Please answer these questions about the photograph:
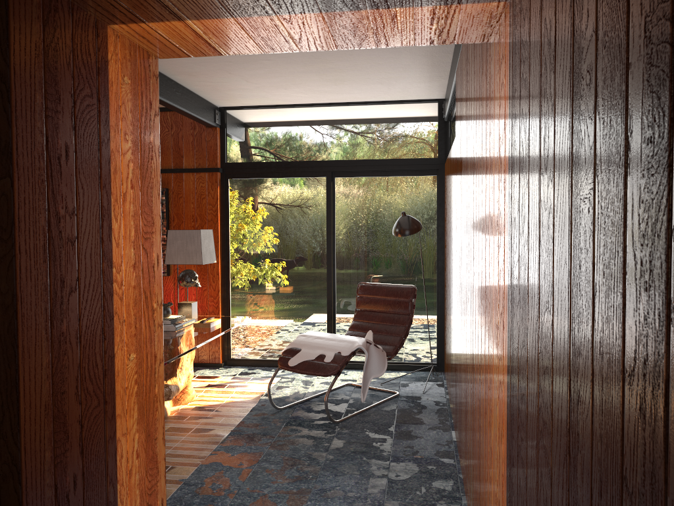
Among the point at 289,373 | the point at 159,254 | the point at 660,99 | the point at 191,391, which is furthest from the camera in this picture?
the point at 289,373

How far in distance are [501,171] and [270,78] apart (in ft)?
11.2

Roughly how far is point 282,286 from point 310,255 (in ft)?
1.38

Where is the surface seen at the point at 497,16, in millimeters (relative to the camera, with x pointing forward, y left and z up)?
(1620, -447, 655)

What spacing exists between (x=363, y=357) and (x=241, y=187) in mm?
2065

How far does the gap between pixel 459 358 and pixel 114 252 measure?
2.28 meters

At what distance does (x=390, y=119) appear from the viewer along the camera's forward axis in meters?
5.55

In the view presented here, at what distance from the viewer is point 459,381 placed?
11.2 feet

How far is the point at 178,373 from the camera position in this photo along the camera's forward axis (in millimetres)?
4415

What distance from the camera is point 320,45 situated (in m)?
1.86

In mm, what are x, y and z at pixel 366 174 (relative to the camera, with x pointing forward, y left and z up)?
(5645, -290, 761)

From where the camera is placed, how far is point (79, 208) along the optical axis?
1.53 m

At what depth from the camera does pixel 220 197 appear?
228 inches

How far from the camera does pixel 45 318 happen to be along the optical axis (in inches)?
54.9

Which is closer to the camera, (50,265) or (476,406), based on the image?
(50,265)

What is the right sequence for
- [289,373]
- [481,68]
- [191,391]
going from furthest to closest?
[289,373], [191,391], [481,68]

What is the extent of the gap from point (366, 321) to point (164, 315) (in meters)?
1.72

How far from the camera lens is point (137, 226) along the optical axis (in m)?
1.85

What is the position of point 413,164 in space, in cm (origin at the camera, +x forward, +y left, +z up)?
(551, -72, 84)

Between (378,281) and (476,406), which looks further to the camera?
(378,281)

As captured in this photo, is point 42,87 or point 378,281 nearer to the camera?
point 42,87

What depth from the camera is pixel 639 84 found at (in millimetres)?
615

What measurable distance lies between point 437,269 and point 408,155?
3.69ft
